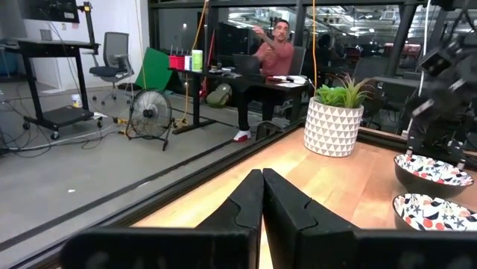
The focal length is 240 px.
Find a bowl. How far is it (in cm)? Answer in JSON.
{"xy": [426, 213], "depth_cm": 35.5}
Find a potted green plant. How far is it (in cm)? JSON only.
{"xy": [335, 107], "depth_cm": 56.5}
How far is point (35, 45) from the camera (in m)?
2.152
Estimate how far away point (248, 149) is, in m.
0.585
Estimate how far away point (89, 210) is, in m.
1.532
